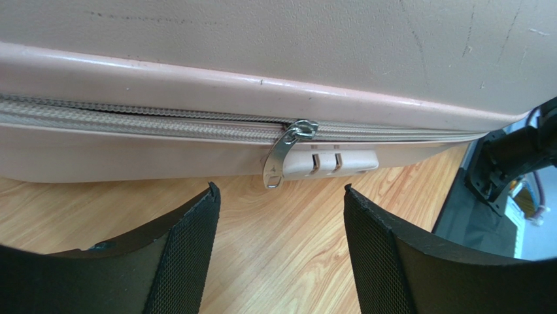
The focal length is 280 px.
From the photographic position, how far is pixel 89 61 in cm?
6.8

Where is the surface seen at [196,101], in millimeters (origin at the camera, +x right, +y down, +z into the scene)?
(-27, -18, 89)

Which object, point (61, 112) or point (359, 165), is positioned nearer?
point (61, 112)

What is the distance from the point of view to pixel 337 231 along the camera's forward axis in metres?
0.258

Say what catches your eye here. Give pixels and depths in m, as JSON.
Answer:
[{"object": "small lock block", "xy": [331, 163], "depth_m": 0.167}, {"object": "zipper", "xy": [131, 121], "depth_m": 0.090}]

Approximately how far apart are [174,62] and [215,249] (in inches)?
6.17

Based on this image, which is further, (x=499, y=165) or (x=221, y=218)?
(x=499, y=165)

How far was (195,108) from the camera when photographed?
9.3cm

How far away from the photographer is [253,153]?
0.140m

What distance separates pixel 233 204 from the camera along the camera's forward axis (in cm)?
22.3

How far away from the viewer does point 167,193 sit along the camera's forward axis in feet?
0.666

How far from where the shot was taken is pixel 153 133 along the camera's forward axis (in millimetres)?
97

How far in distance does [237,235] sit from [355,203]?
11.4cm

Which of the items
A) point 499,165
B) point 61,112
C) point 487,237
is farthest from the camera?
point 499,165

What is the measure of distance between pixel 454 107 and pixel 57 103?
0.176m

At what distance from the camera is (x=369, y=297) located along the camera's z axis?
0.363 ft

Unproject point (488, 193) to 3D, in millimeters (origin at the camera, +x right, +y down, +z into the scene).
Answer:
(281, 46, 384)

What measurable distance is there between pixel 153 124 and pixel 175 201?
0.121 metres
